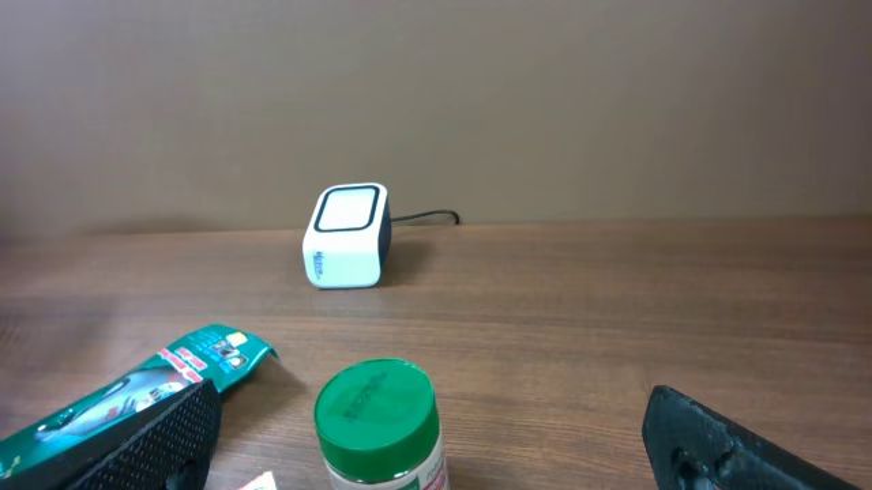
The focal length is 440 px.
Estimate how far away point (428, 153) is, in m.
0.605
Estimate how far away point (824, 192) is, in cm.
52.8
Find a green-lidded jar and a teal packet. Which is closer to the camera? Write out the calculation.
Green-lidded jar: pixel (376, 414), depth ~ 22.6 cm
Teal packet: pixel (220, 353), depth ~ 37.1 cm
Compare the depths: 22.6 < 37.1
Closer: green-lidded jar
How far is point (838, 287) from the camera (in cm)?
41.2
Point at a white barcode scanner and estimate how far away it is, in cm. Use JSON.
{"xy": [346, 240], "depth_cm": 49.7}
